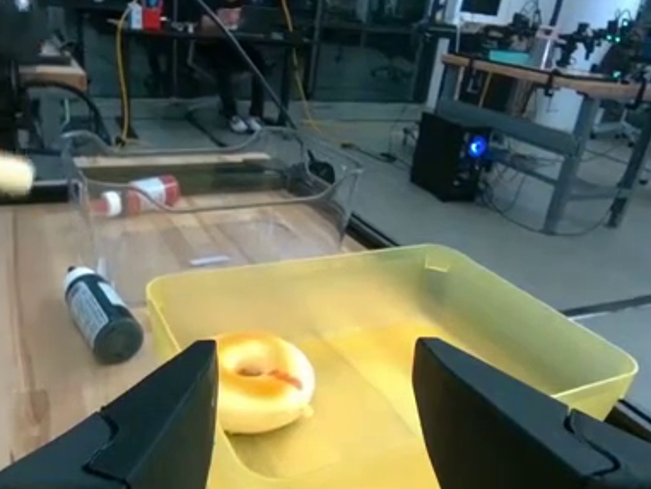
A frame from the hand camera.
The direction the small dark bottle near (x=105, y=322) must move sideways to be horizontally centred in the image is right.
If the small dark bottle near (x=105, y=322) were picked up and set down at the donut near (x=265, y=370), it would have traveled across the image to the right.
